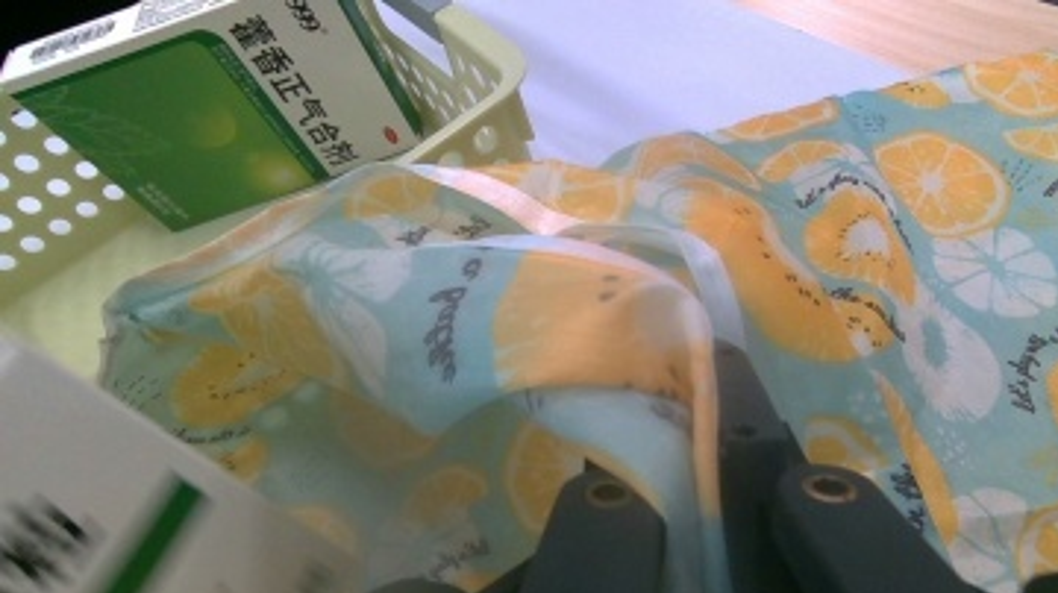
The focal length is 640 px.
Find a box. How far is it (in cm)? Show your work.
Pixel: (221, 98)
Opposite edges: (75, 148), (373, 41)
Size in pixels = √((373 − 75)² + (148 − 41)²) = 317 px
Actual size ≈ 14.2 cm
Distance = focal length × actual size / size in pixels = 640 × 14.2 / 317 = 28.7 cm
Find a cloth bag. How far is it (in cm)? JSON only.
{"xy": [953, 242], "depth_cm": 23.1}
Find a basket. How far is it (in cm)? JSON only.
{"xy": [80, 236], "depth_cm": 32.5}
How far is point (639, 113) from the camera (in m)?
0.312
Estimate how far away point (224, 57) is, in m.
0.265
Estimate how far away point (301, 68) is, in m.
0.277
